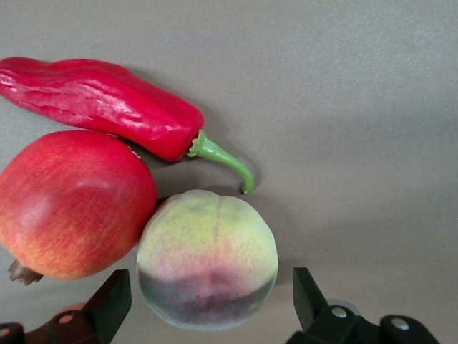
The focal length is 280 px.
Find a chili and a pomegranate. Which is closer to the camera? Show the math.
Chili: at (93, 94), depth ≈ 14.1 cm
Pomegranate: at (79, 193), depth ≈ 11.8 cm
Depths: 11.8 < 14.1
Answer: pomegranate
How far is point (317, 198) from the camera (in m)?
0.182
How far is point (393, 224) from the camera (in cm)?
18.2
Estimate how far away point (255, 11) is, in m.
0.166
